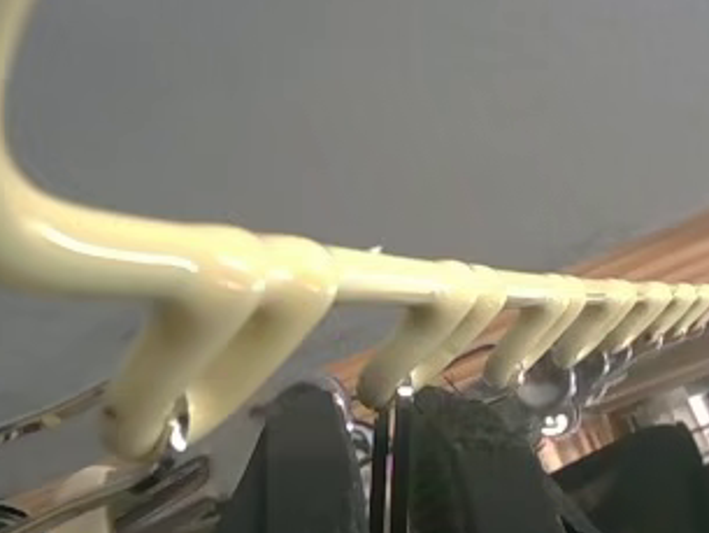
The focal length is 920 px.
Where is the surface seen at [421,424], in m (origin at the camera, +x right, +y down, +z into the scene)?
(0.006, 0.014, 0.081)

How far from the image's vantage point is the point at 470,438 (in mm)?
78

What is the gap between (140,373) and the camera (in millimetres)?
79

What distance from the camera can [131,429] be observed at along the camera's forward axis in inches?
3.30

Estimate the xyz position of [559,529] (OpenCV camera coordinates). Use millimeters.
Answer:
(15, 20, 69)

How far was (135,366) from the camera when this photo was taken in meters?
0.079

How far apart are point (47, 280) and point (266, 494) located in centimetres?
2.4

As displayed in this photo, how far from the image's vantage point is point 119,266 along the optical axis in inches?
2.73

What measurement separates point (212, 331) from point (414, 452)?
0.81 inches

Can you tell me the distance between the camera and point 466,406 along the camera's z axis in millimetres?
84

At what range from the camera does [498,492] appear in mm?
72

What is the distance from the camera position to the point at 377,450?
0.087 meters

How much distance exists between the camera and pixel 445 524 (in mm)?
71

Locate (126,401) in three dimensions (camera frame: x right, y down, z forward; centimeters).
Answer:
(-2.1, 1.2, 8.2)
